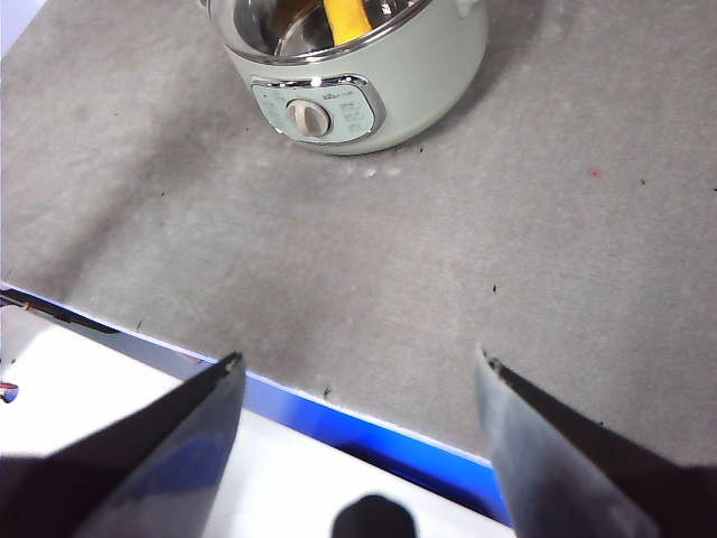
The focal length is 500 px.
(1) To reach the knob, how far do I go left or right, up or down, forward or back in metres? Leave out the unit. Count right and down and forward as positive.
Solution: (-0.048, -0.032, 0.348)
